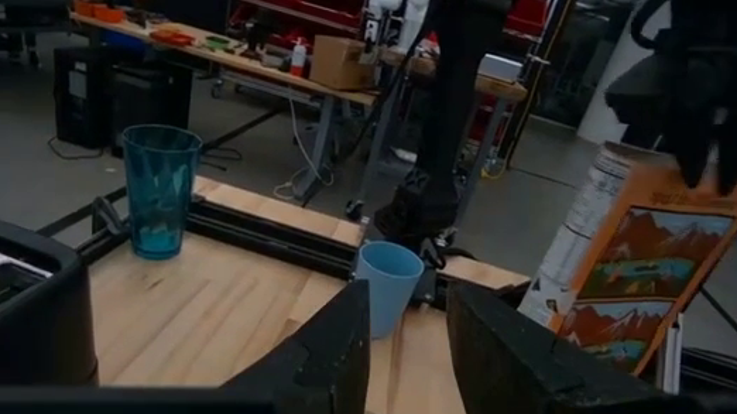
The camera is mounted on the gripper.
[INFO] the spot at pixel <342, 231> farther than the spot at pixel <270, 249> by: 12 cm.
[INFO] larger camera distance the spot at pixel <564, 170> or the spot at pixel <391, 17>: The spot at pixel <564, 170>.
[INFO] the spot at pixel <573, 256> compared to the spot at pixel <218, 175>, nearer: The spot at pixel <573, 256>.
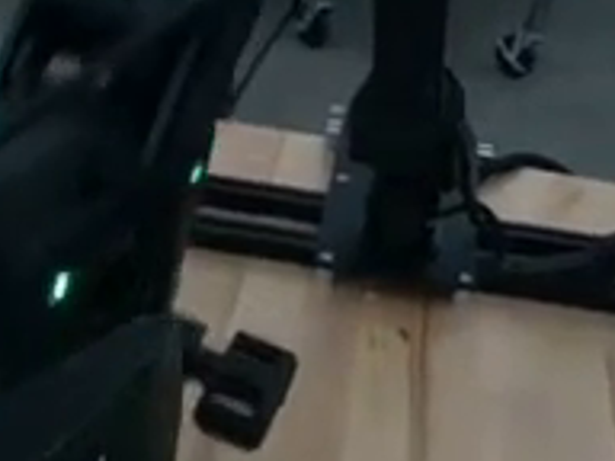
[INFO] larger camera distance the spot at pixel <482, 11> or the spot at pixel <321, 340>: The spot at pixel <482, 11>.
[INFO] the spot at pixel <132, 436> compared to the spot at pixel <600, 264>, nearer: The spot at pixel <132, 436>.
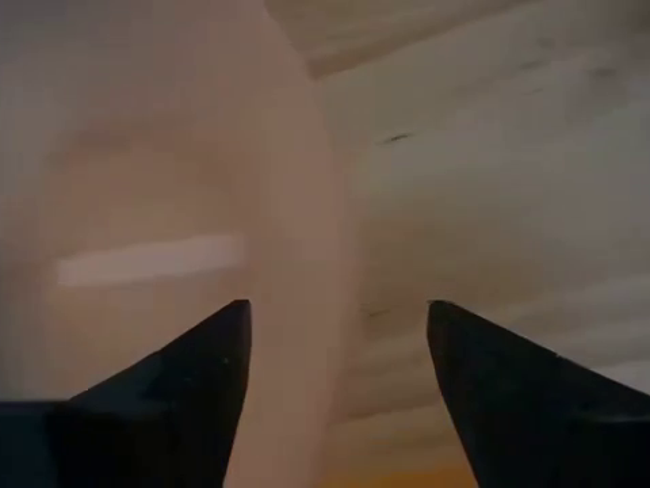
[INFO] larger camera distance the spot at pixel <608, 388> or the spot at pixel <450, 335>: The spot at pixel <450, 335>.
